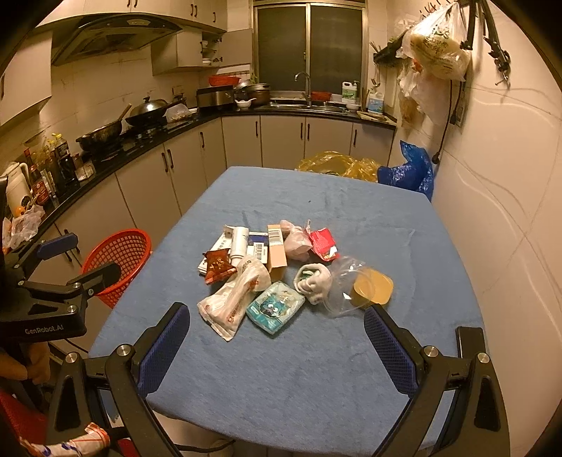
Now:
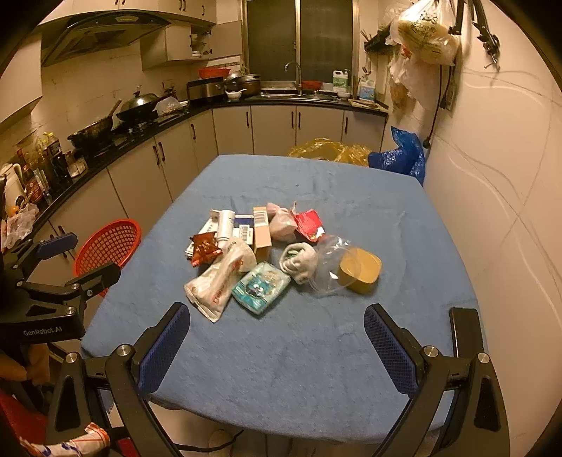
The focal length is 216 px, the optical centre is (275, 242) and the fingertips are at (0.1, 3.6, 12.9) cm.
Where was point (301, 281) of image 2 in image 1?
[315, 301]
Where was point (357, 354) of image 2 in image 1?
[368, 374]
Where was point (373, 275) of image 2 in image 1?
[386, 296]
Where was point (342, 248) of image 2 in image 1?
[357, 271]
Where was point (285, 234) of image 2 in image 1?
[299, 253]
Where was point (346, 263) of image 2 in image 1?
[360, 285]
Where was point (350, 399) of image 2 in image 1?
[361, 417]
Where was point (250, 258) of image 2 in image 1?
[265, 278]
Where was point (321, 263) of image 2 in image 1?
[336, 284]
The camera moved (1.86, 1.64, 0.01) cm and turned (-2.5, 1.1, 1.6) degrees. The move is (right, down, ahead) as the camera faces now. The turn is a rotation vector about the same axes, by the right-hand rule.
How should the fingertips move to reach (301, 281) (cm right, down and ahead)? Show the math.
Same point in image 1: (315, 301)
Lens distortion: too large to triangulate
Estimated depth ≈ 32.3 cm
Right of the camera = (x - centre x) × depth / focal length = (301 - 275) × 32.3 / 216 = 3.9 cm
Down from the camera = (y - centre y) × depth / focal length = (281 - 242) × 32.3 / 216 = 5.8 cm
Offset = (right, down, depth) - fingertips = (3.9, 5.8, 32.3) - (0.1, 3.6, 12.9) = (3.8, 2.2, 19.4) cm
Would the fingertips close on that exact spot? no
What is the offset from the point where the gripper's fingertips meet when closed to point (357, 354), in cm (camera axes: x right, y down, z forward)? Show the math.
Same point in image 1: (368, 374)
Lens distortion: too large to triangulate
Estimated depth ≈ 24.8 cm
Right of the camera ≈ 11.0 cm
Down from the camera ≈ 15.0 cm
Offset = (right, down, depth) - fingertips = (11.0, 15.0, 24.8) - (0.1, 3.6, 12.9) = (10.9, 11.4, 11.9) cm
Would the fingertips close on that exact spot? no
